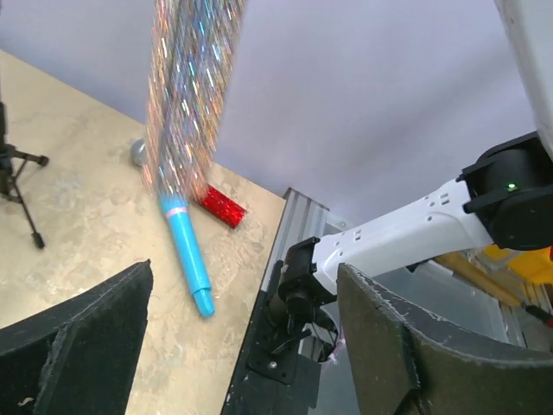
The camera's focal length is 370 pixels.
Question: Find the depth of the spot at pixel (16,115). Measure in millimeters.
Answer: 607mm

Question: Is the spot at pixel (499,220) or is the spot at pixel (205,292) the farther one from the camera?
Answer: the spot at pixel (205,292)

Question: Please give distance of the spot at pixel (499,220) from the spot at pixel (45,159). Measure in millimeters.
Answer: 604mm

Question: What's the camera depth reading for the spot at pixel (45,159) (millimeters)?
Answer: 561mm

Question: Please determine how far apart the spot at pixel (205,292) and the spot at pixel (6,220) are. Measure in millimeters.
Answer: 287mm

Question: In terms of distance to the camera, which is greater: the spot at pixel (36,322) or the spot at pixel (6,220)?
Answer: the spot at pixel (6,220)

